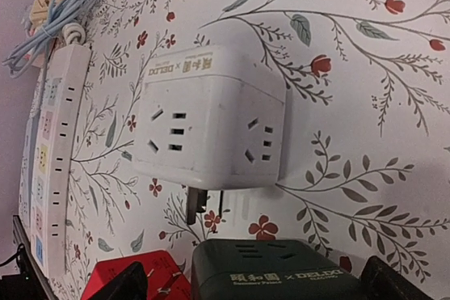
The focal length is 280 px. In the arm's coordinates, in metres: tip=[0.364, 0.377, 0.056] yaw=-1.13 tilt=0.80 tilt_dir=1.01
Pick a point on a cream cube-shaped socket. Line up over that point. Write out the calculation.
Cream cube-shaped socket: at (212, 107)
Spot straight below the gripper: (253, 277)
Error right in the image ≈ -0.007 m
Error up in the image ≈ 0.062 m
Image right, in the arm's axes = (cos(yaw), sin(yaw)) = (cos(-1.13), sin(-1.13)) = (0.427, -0.904)
Image up, in the arm's axes = (-sin(yaw), cos(yaw)) = (0.904, 0.427)
Move = error right × image right + error up × image up = -0.007 × (0.427, -0.904) + 0.062 × (0.904, 0.427) = (0.053, 0.033) m
Goal = tip + move = (0.364, 0.377) + (0.053, 0.033) = (0.417, 0.410) m
Distance to move = √(0.053² + 0.033²) = 0.062 m
Lined up to begin with (within 0.02 m)? 0.062 ≥ 0.02, so no
